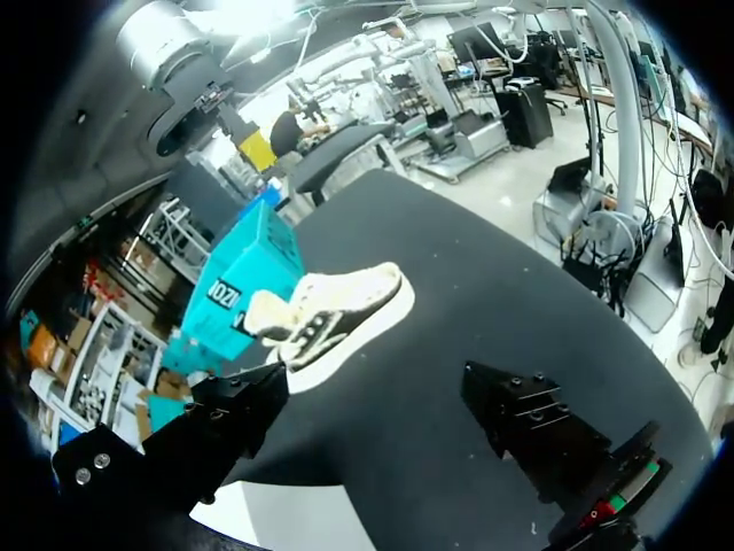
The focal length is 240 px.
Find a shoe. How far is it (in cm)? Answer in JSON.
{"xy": [335, 315], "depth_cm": 28.4}
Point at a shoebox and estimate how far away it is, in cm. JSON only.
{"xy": [256, 257], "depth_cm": 42.0}
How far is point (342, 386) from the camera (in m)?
0.32
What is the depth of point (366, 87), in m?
3.33
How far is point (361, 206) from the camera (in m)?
0.63
